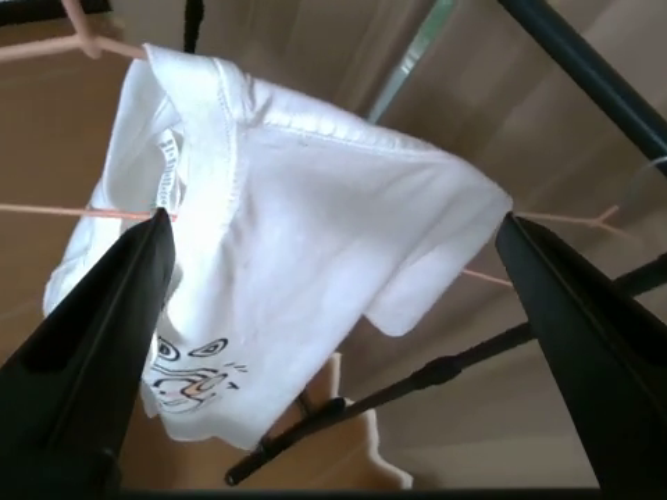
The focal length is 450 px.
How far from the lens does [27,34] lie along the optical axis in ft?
4.71

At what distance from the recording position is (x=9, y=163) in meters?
1.28

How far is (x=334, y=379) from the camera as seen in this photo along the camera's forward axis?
1.39m

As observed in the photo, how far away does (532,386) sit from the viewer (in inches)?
32.06

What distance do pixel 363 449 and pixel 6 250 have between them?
3.966 feet

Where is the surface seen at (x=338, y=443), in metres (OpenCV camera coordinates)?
(0.014, 0.586, 1.357)

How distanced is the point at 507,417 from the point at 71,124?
4.846ft

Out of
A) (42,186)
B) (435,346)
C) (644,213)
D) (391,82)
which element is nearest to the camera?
(644,213)

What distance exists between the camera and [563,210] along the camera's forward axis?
2.067 feet

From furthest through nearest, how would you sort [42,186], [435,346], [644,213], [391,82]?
1. [42,186]
2. [435,346]
3. [391,82]
4. [644,213]

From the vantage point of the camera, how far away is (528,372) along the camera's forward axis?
809mm

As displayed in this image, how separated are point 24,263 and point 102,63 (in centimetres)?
75.5

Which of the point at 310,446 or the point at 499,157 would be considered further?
the point at 310,446

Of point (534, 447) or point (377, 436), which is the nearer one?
point (534, 447)

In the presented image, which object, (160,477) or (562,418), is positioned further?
(160,477)

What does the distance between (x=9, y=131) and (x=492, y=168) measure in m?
1.41

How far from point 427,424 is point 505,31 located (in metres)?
0.90

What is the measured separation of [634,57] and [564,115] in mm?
98

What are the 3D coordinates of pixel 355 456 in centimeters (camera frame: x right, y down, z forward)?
(6.4, 62.5, 136.1)

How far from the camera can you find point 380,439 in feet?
4.46

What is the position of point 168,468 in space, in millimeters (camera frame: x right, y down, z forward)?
(-429, 570, 1134)

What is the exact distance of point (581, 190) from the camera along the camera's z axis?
0.60 metres

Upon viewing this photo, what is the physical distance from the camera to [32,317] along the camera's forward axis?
1.18 meters
